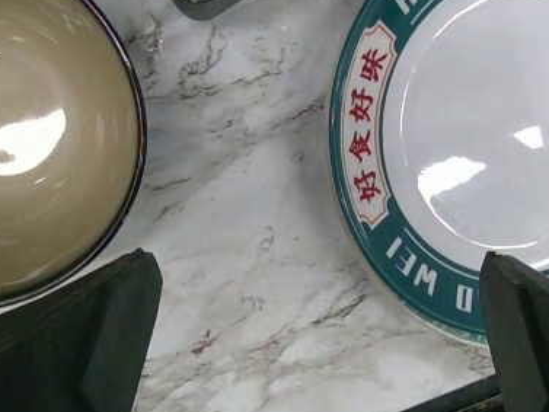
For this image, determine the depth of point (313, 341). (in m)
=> 0.29 meters
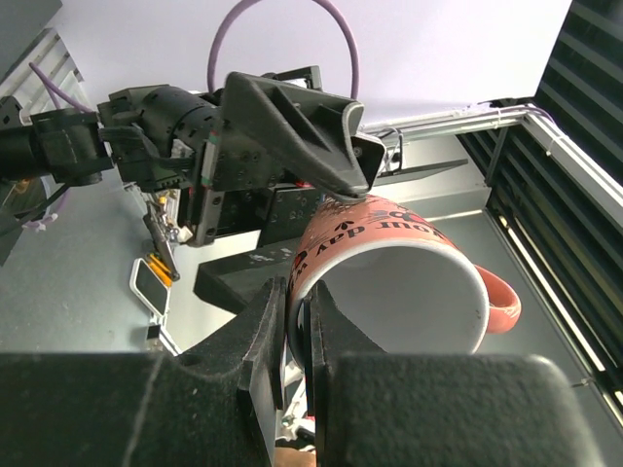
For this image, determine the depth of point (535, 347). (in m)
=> 2.59 meters
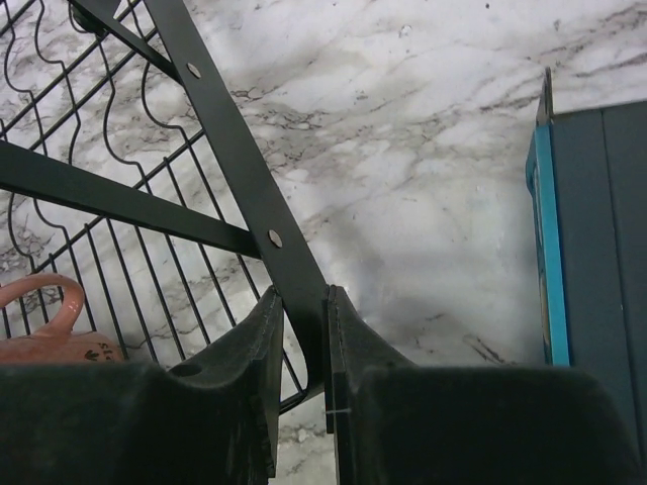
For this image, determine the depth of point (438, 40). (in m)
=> 0.20 meters
